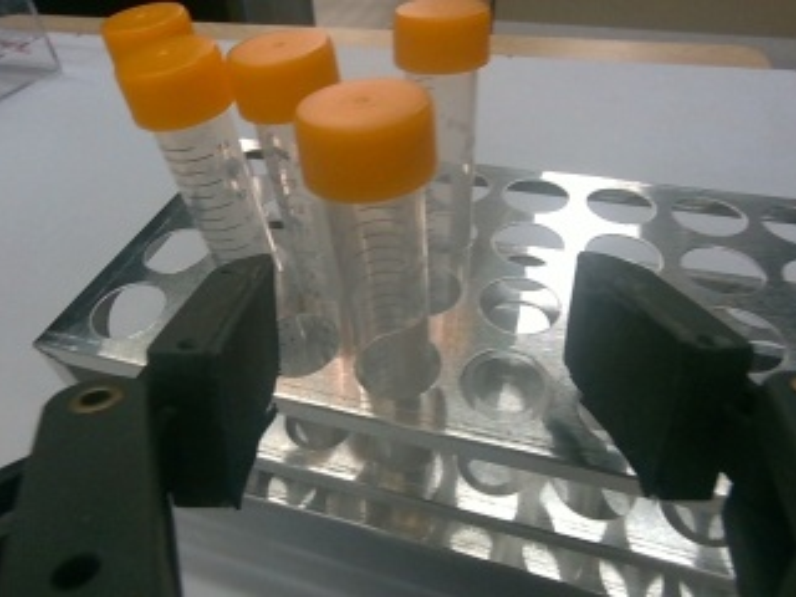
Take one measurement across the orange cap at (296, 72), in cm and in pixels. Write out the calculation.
Physical size: about 2.0 cm
Endpoints: (234, 89), (335, 63)
Size in the image = sqrt((335 - 234)^2 + (89 - 63)^2) = 104 px
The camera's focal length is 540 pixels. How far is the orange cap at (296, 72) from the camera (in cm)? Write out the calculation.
Depth = focal length * physical size / size in the image = 540 * 2.0 / 104 = 10.4 cm
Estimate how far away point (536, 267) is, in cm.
13.6
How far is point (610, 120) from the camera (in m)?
0.34
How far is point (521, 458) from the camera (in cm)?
10.3
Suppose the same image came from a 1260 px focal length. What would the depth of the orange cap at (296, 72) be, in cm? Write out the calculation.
Depth = focal length * physical size / size in the image = 1260 * 2.0 / 104 = 24.2 cm
